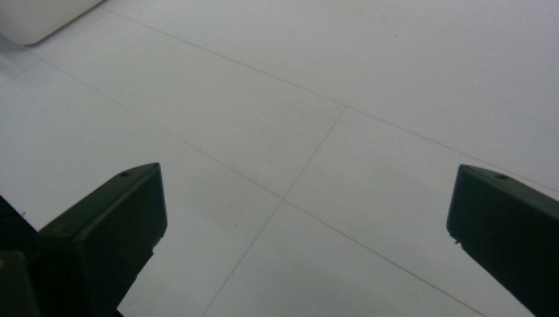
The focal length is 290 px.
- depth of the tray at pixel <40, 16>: 29.8 centimeters
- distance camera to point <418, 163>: 19.7 centimeters
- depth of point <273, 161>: 21.0 centimeters
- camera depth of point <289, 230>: 18.3 centimeters
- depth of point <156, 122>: 24.0 centimeters
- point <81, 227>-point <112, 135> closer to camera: Point <81, 227>
